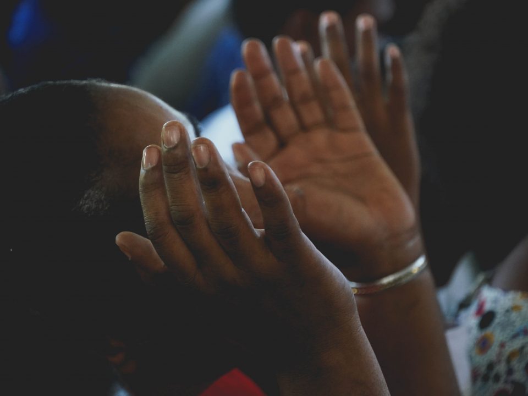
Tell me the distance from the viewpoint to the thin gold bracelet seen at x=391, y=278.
61.5 centimetres.
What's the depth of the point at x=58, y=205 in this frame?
48.2 centimetres.
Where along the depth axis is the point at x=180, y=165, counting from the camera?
43.7 centimetres.
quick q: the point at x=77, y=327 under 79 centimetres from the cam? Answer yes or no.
Yes.
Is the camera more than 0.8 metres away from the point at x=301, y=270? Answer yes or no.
No.
